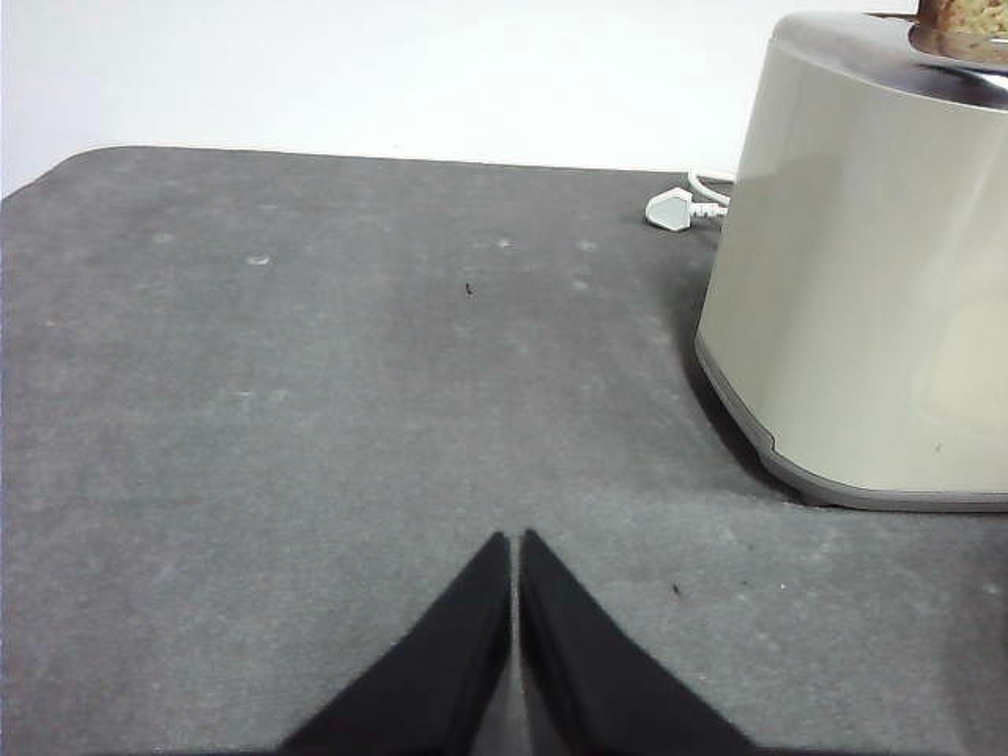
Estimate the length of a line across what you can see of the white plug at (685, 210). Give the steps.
Real span: about 3.2 cm
Edge pixels: (678, 187), (690, 225)
Span in the image = sqrt((690 - 678)^2 + (225 - 187)^2) = 40 px
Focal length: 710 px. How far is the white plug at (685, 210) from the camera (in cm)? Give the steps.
Distance from the camera = focal length * real span / span in the image = 710 * 3.2 / 40 = 56.8 cm
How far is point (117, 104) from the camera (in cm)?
65.1
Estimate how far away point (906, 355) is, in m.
0.262
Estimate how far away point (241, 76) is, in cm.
65.0
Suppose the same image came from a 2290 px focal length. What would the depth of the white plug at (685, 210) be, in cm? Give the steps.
Distance from the camera = focal length * real span / span in the image = 2290 * 3.2 / 40 = 183.2 cm
